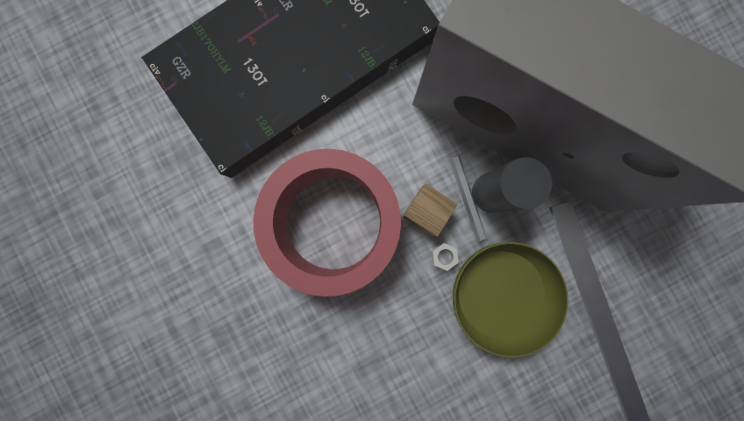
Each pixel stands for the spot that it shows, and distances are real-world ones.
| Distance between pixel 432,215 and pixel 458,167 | 2.0 inches |
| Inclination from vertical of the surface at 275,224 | 2 deg |
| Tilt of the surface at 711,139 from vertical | 90 deg |
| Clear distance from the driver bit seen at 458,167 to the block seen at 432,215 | 0.4 inches |
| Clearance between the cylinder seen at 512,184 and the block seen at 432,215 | 0.8 inches |
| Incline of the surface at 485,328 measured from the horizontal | 1 deg |
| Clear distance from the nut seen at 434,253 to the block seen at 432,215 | 0.4 inches |
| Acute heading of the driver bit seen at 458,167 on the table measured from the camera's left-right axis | 72 deg |
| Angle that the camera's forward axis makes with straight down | 2 deg |
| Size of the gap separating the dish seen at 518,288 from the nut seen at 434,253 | 0.2 inches |
